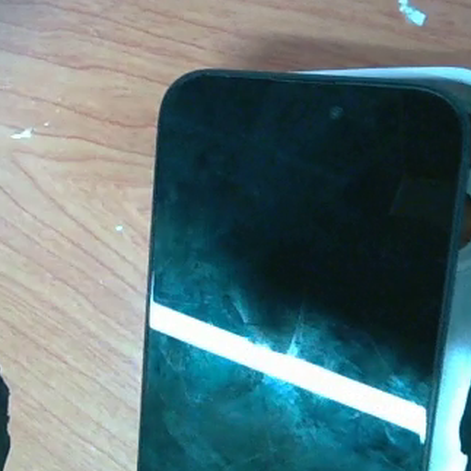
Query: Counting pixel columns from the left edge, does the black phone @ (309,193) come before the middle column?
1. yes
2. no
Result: 2
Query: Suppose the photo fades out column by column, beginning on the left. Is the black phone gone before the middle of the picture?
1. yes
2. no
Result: 2
